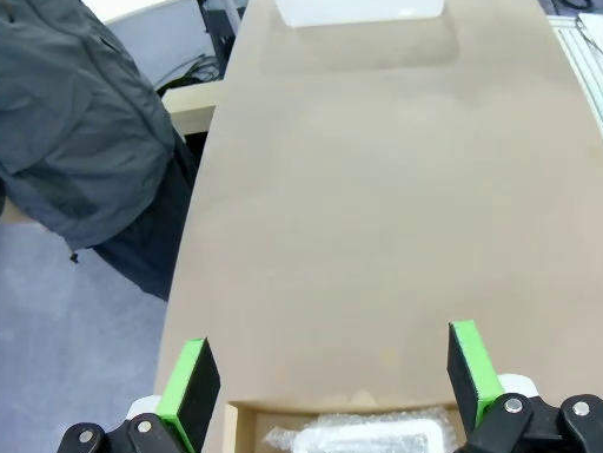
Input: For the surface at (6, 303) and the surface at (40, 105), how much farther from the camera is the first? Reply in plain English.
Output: 1276 millimetres behind.
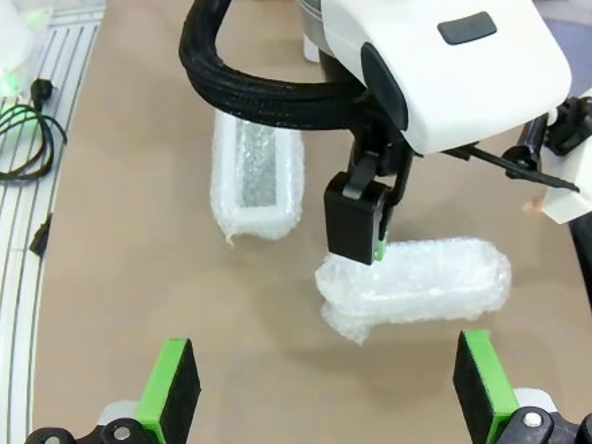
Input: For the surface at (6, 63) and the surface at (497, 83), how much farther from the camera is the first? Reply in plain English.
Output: 601 millimetres behind.
